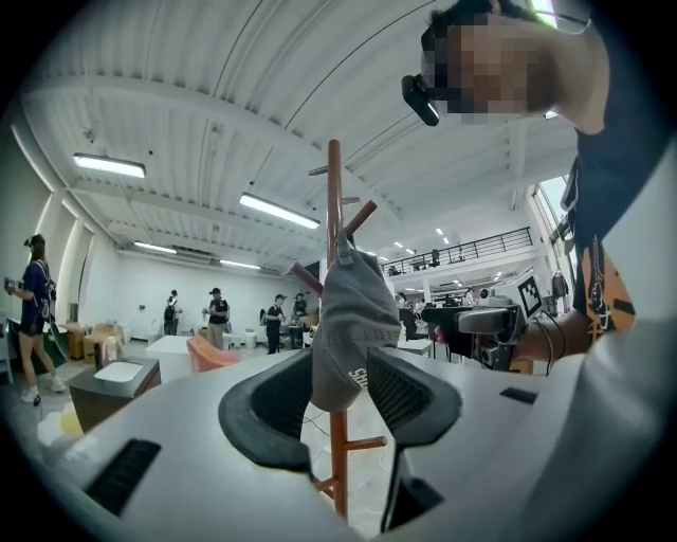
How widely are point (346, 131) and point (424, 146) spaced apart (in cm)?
88.8

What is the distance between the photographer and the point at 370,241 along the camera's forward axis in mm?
3397

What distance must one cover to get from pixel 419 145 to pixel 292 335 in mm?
4462

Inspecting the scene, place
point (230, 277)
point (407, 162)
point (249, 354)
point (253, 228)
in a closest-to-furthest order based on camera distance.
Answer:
1. point (407, 162)
2. point (253, 228)
3. point (249, 354)
4. point (230, 277)

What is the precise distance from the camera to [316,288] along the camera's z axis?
0.821ft

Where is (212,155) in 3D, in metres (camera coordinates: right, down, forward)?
(-1.463, -1.323, 1.290)

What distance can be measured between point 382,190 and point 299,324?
3.704 meters

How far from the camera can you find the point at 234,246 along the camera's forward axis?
3805mm

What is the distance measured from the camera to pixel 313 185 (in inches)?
79.95

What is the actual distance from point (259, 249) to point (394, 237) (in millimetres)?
3471

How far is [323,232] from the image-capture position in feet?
11.224

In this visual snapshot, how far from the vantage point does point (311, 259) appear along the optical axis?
179.15 inches

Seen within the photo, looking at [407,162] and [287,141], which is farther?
[407,162]

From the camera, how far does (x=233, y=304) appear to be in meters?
4.329

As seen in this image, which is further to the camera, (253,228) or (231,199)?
(253,228)

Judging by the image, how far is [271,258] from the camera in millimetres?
4428

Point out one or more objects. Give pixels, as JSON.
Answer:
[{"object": "cap", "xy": [354, 328]}]

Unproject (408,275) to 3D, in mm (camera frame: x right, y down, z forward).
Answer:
(2589, 195, 5735)
